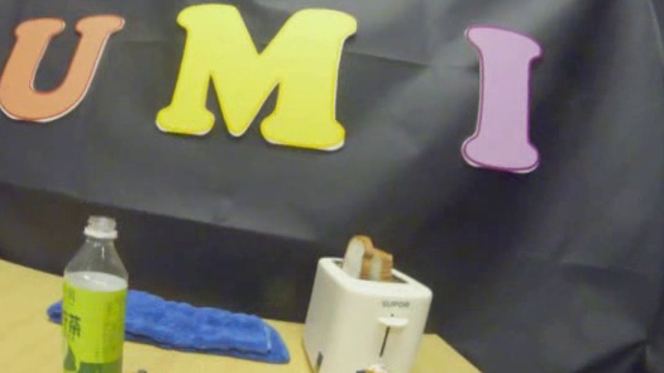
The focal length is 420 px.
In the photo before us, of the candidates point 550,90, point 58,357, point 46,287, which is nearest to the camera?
point 58,357

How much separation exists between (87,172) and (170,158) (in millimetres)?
192

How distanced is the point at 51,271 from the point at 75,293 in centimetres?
57.0

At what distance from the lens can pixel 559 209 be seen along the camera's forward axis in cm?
67.5

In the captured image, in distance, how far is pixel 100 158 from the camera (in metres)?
0.73

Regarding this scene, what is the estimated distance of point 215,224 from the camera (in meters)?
0.71

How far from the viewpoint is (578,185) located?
2.201 feet

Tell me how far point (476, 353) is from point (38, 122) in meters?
1.08

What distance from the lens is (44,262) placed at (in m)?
0.71

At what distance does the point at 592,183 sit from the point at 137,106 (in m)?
0.92

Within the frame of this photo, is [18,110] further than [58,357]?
Yes

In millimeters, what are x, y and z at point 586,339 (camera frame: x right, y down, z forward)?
(521, 325, 634)

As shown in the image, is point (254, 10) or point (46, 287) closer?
point (46, 287)

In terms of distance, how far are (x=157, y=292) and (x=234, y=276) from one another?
16.7cm

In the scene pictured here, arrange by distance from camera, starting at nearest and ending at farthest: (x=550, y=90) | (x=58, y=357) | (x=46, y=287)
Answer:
1. (x=58, y=357)
2. (x=46, y=287)
3. (x=550, y=90)

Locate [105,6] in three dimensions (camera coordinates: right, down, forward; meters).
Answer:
(-0.520, -0.505, 0.781)

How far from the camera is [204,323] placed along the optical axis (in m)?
0.60

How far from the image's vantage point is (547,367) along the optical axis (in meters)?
0.65

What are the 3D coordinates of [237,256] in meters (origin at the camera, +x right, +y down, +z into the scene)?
(-0.169, 0.143, 0.711)

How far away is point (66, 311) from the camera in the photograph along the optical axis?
0.968 feet

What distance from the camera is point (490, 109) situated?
0.69 m

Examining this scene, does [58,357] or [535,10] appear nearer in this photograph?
[58,357]

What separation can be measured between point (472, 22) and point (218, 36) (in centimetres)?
51.7
